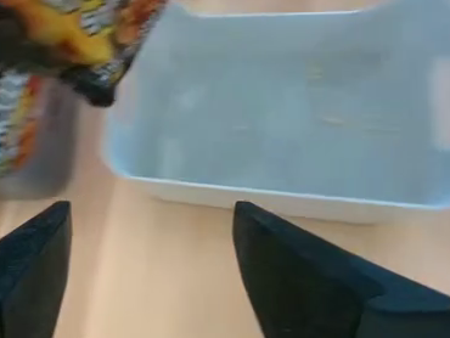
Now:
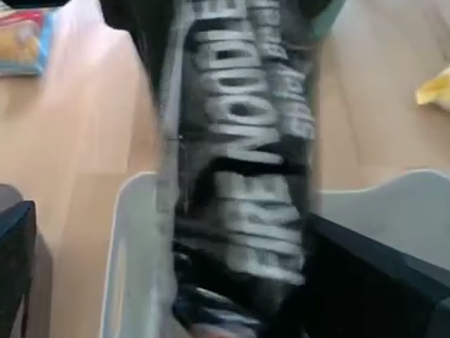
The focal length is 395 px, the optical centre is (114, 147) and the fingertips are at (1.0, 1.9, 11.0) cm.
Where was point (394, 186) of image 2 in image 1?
[392, 2]
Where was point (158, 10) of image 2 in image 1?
out of view
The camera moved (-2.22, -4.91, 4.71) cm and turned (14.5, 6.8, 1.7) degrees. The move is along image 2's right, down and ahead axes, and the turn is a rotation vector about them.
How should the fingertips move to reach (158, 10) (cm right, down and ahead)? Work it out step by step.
Same point in image 1: out of view, so can't triangulate
Depth by eye ≈ 13.0 cm
Right of the camera = (x − centre x) × depth ÷ focal length = (158 − 114) × 13.0 ÷ 395 = 1.4 cm
Down from the camera = (y − centre y) × depth ÷ focal length = (10 − 147) × 13.0 ÷ 395 = -4.5 cm
From the fingertips = (right, down, depth) − fingertips = (1.4, -4.5, 13.0) − (1.0, 1.9, 11.0) = (0.4, -6.4, 2.0) cm
Between the fingers? no
